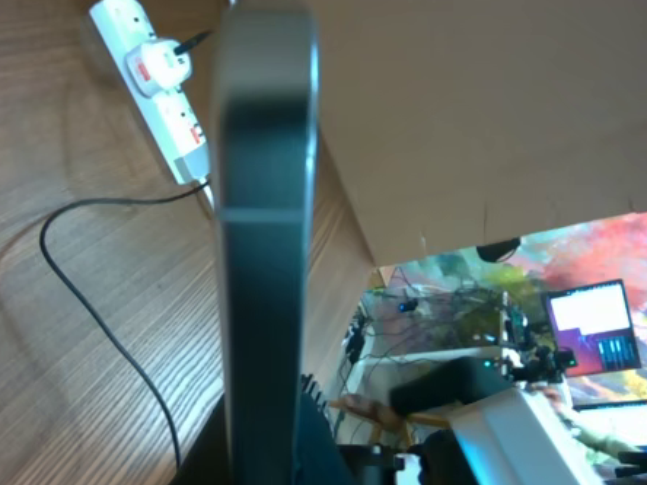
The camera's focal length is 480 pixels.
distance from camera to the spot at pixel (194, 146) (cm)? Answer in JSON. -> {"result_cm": 52.0}
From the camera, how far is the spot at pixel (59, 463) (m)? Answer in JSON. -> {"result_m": 0.339}
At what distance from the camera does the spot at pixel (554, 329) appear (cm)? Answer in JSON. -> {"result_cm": 245.6}
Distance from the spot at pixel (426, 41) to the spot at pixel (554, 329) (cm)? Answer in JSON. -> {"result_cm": 209.1}
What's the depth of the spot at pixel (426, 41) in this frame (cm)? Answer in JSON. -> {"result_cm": 75.9}
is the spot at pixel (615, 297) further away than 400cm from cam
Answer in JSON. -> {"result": false}
